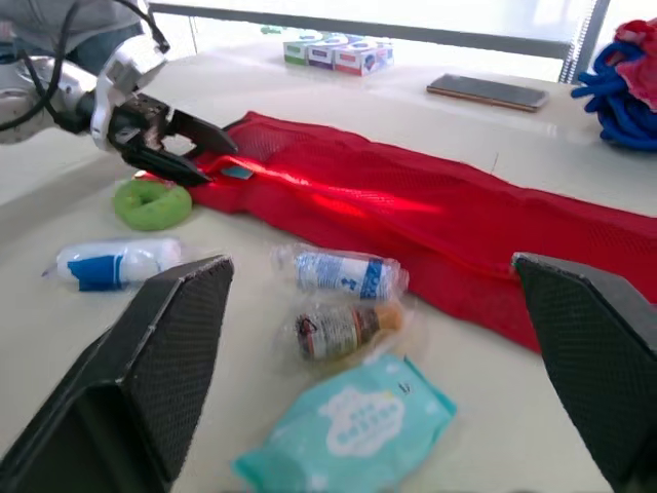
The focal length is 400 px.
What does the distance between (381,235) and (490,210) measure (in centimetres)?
10.1

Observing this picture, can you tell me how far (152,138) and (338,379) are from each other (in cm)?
29.5

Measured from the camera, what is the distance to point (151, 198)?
1.190 ft

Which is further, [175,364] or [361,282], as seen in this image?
[361,282]

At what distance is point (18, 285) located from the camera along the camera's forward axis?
0.30 metres

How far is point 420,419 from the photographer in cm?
18.2

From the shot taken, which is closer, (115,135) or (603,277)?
(603,277)

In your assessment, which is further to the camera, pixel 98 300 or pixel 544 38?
pixel 544 38

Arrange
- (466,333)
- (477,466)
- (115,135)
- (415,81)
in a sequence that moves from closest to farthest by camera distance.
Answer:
(477,466)
(466,333)
(115,135)
(415,81)

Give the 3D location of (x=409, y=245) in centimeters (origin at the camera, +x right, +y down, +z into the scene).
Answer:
(6.0, -0.1, 30.4)

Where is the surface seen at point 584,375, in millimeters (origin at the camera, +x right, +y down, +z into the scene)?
(48, 24, 74)

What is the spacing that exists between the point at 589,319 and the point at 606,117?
46.4cm

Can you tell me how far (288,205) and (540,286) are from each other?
27.3cm

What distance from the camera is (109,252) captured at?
0.29 metres

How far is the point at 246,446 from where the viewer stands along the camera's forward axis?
201 mm

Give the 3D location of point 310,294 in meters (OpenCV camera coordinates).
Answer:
(-0.013, 0.032, 0.275)

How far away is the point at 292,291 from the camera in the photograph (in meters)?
0.28

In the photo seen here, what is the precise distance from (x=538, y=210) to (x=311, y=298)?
0.21 m

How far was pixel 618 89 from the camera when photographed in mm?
403

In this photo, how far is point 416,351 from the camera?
0.782 ft

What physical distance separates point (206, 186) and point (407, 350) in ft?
0.80

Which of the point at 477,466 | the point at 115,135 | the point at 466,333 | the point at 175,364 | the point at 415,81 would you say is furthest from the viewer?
the point at 415,81

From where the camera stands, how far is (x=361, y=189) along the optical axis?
1.195 ft
